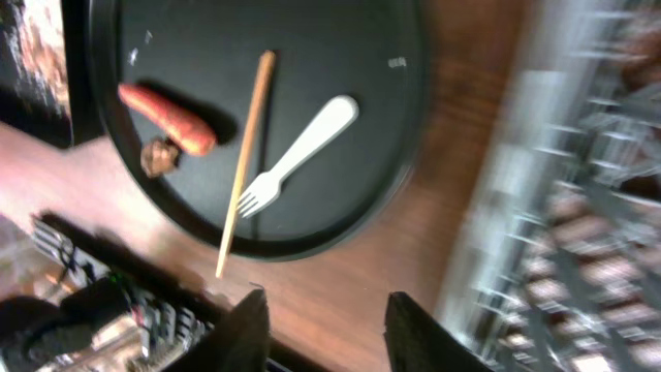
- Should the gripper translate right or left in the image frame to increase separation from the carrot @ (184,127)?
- right
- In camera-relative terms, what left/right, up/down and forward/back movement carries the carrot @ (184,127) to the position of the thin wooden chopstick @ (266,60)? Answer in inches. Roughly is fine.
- right 3 in, up 2 in and back 1 in
